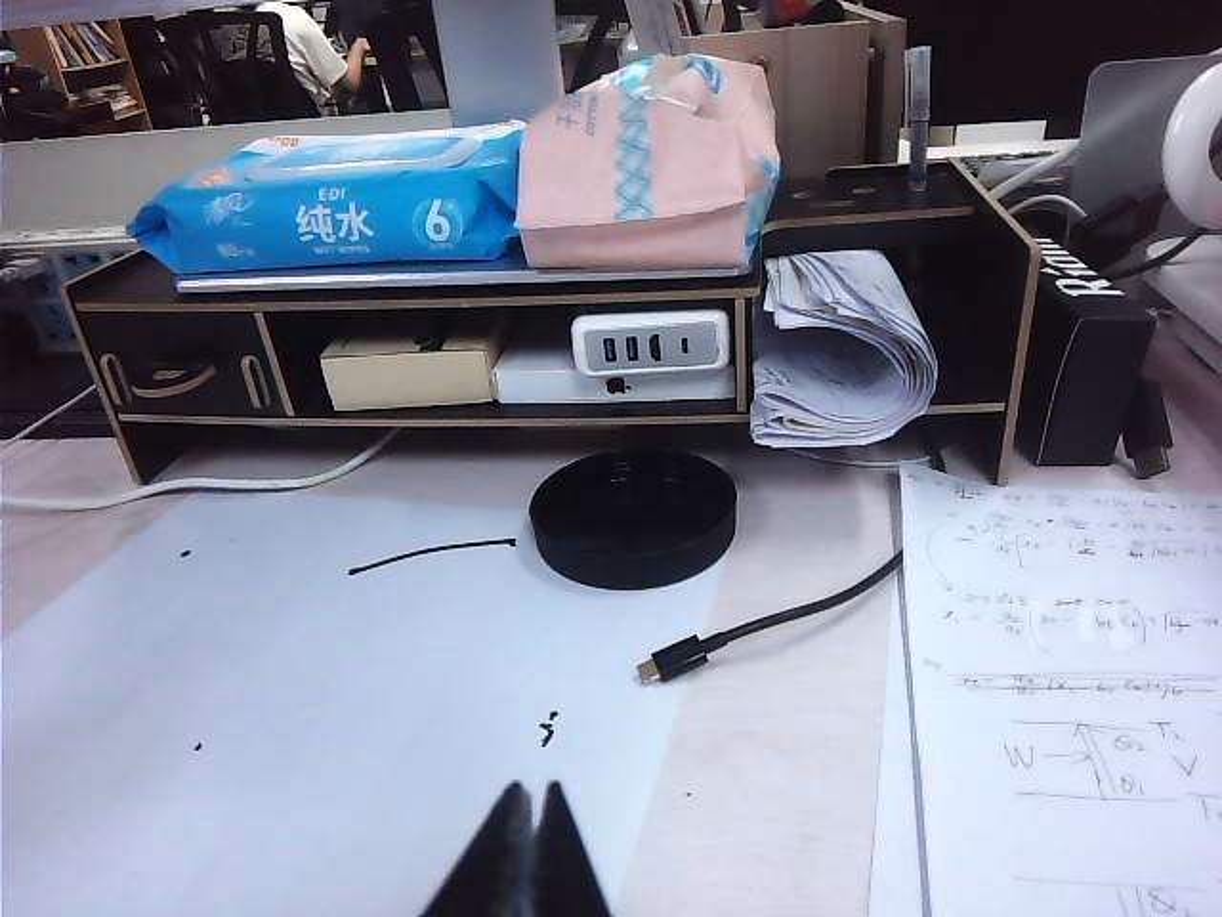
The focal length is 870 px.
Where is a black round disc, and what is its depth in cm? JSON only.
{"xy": [632, 518], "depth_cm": 41.7}
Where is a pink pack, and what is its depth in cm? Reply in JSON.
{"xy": [650, 163], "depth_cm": 39.8}
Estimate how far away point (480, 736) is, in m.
0.317
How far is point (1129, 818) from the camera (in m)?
0.264
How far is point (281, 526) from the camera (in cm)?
45.7
